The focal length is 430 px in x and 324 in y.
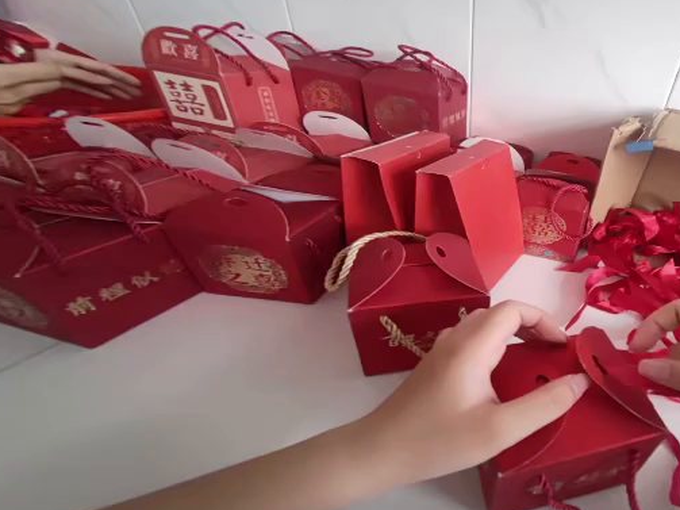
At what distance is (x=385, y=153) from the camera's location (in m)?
0.37

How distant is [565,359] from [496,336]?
0.190 feet

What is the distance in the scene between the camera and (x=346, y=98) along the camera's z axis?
0.58 metres

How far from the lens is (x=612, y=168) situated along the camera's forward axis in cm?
36.8

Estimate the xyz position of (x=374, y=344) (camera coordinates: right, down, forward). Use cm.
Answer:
(2.1, 8.1, 32.1)

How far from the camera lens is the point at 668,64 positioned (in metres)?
0.38

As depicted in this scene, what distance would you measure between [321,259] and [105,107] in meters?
0.62

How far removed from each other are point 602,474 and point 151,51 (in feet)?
2.12

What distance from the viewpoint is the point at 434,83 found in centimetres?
49.5

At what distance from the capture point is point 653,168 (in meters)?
0.44

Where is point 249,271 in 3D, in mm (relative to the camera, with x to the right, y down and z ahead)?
(-65, 18, 432)

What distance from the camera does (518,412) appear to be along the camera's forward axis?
178mm

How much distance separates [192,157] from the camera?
502 mm

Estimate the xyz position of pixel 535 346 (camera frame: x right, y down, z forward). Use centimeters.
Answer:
(10.6, 7.4, 24.2)

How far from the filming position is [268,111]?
1.982ft
